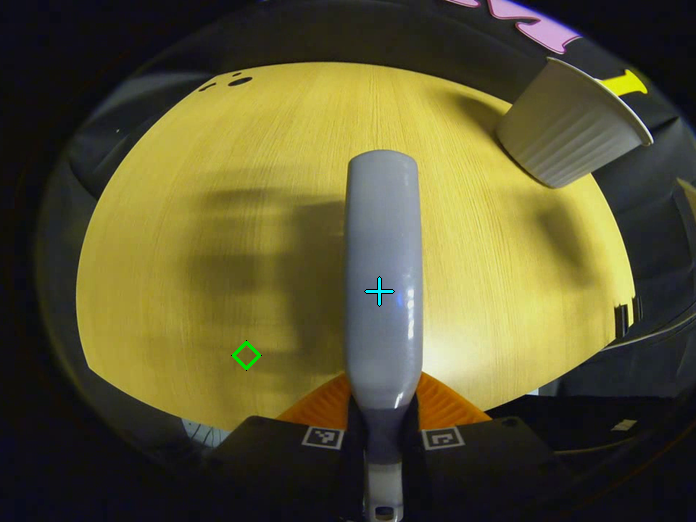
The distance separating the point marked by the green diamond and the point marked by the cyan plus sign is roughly 152 millimetres.
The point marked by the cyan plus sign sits 105 millimetres from the camera.
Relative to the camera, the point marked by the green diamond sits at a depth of 178 millimetres.
